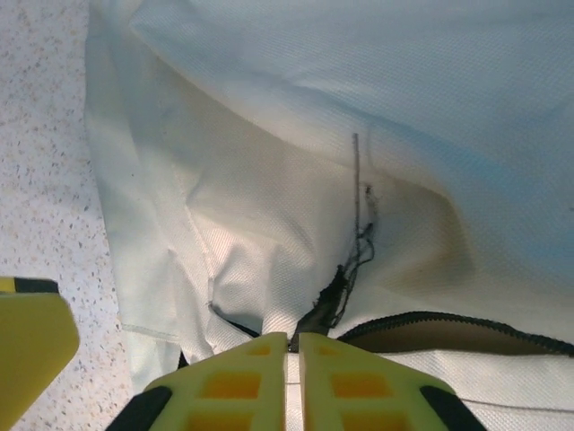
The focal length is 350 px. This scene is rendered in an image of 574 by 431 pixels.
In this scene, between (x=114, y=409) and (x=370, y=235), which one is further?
(x=114, y=409)

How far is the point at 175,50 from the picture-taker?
5.36 inches

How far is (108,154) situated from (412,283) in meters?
0.170

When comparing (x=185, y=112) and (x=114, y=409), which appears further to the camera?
(x=114, y=409)

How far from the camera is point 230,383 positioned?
0.238 feet

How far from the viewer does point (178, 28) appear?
139mm

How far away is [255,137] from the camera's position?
5.12 inches

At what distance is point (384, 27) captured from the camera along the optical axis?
116 millimetres

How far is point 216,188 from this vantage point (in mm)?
141

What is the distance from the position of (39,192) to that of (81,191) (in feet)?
0.126

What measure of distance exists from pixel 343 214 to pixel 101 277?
201 mm

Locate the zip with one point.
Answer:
(449, 318)

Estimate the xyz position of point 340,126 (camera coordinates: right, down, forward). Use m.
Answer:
(0.016, -0.029, 0.110)

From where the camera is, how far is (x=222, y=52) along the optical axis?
130mm

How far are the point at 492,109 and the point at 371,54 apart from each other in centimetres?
4.2

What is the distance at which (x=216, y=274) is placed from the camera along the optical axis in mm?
158

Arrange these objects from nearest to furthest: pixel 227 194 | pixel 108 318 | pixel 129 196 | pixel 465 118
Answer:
pixel 465 118
pixel 227 194
pixel 129 196
pixel 108 318

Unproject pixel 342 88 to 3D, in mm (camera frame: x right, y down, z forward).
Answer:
(18, -43, 115)
